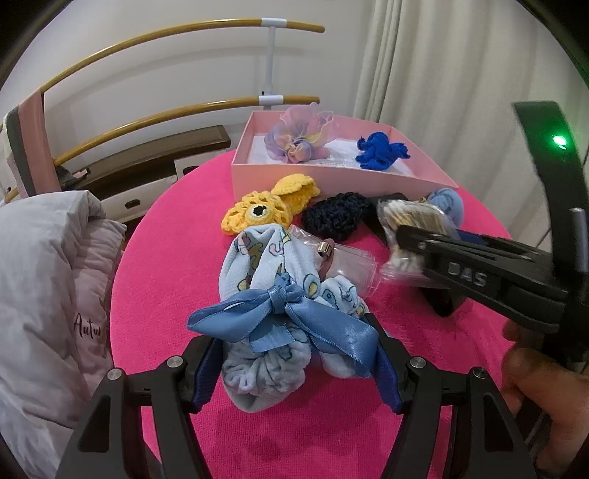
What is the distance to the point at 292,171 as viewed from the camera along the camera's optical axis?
271 mm

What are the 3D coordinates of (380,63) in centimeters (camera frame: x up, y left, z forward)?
(122.8, -50.9, 105.5)

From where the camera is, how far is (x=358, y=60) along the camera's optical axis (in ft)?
4.170

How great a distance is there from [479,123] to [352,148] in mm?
881

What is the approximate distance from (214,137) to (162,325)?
131.0cm

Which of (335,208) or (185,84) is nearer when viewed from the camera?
(335,208)

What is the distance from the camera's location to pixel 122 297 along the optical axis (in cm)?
19.6

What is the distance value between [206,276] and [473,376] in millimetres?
233

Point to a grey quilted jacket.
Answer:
(47,275)

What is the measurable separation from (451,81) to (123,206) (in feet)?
6.314

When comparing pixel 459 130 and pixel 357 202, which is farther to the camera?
pixel 459 130

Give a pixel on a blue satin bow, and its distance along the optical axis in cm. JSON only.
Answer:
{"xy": [280, 313], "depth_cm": 10.1}

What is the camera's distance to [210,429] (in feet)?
0.442

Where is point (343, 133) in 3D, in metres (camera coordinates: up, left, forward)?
(0.271, -0.097, 0.465)

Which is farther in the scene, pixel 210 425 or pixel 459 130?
pixel 459 130

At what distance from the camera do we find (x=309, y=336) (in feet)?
0.325

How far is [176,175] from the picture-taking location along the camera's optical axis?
1159mm

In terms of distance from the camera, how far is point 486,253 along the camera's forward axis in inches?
3.94

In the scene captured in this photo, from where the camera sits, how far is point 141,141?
3.749 ft
